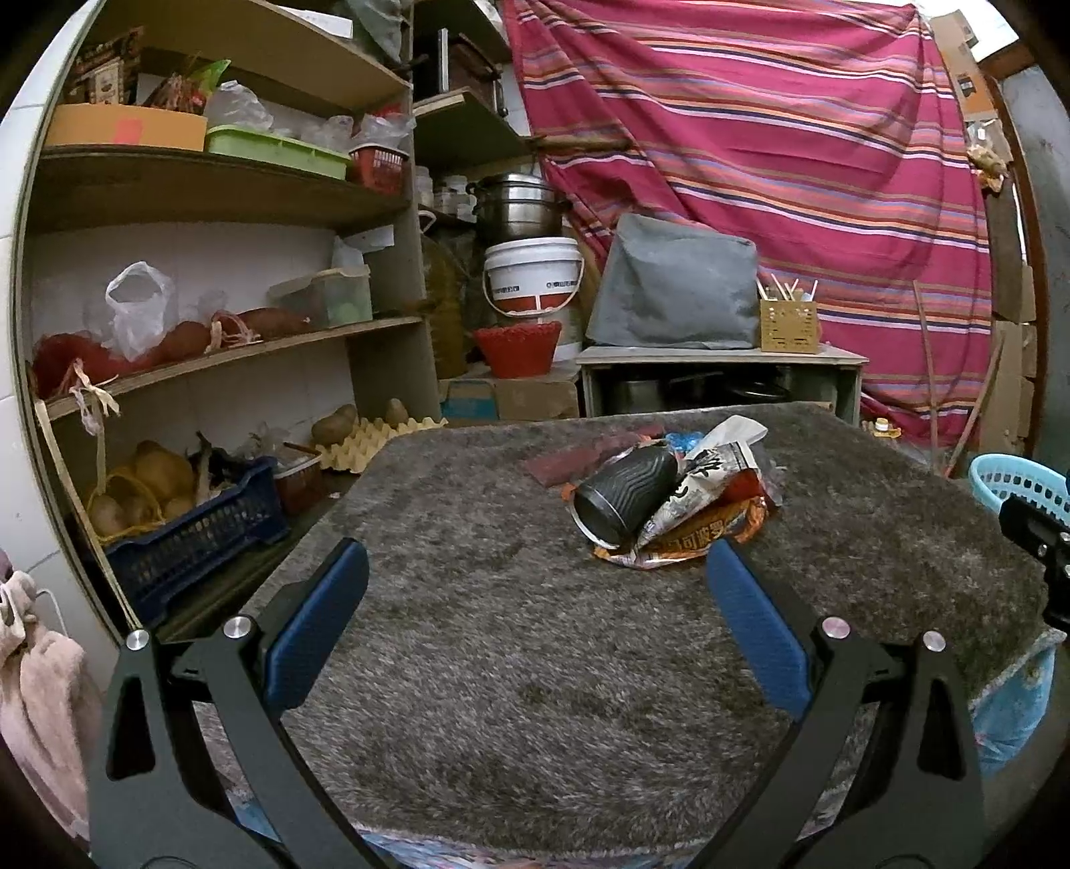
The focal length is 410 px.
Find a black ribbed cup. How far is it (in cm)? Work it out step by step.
Pixel: (626, 493)
Opposite edges: (586, 535), (662, 445)
Span in the image = √((662 − 586)² + (535 − 445)²) = 118 px
True span ≈ 9.3 cm
Depth = focal length × true span / span in the image = 410 × 9.3 / 118 = 32.3 cm
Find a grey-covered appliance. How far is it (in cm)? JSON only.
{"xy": [676, 288], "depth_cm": 99.0}
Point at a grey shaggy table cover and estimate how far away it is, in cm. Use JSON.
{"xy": [509, 642], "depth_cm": 23.8}
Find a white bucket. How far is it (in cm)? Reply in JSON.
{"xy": [532, 275], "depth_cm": 113.6}
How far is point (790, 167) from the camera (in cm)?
98.3
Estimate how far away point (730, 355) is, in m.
0.897
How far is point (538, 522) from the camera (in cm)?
38.6
